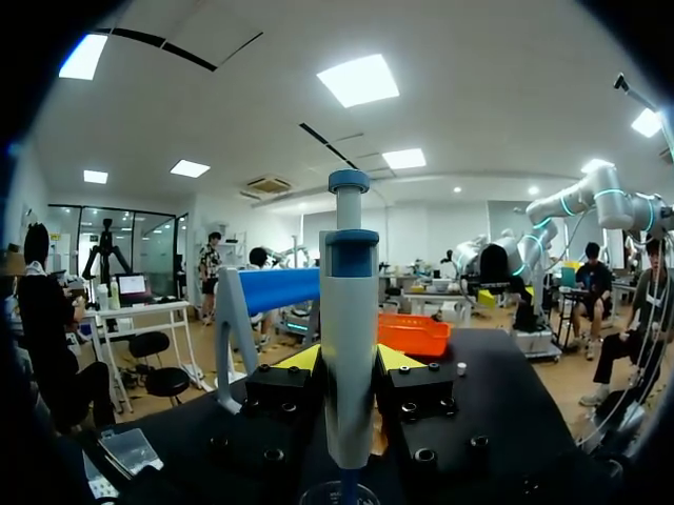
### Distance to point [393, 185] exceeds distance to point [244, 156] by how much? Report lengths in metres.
around 1.39 m

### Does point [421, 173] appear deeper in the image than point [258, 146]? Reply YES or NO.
YES

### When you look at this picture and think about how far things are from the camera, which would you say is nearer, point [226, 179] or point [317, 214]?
point [226, 179]

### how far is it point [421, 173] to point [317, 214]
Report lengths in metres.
around 3.51 m

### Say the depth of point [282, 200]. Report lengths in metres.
around 4.84 m

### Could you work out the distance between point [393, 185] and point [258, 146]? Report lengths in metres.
around 2.66 m

